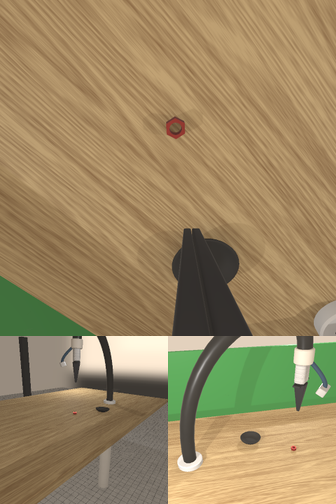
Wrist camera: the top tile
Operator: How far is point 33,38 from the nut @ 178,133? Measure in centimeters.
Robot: I get 16.5 centimeters.
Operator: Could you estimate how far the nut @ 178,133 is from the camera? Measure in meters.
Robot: The camera is 0.258 meters from the nut @ 178,133.
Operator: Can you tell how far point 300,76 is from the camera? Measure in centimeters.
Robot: The camera is 24.3 centimeters from point 300,76.
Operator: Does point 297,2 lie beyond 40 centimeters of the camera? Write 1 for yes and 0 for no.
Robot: 0
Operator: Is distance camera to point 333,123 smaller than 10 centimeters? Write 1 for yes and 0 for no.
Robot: 0
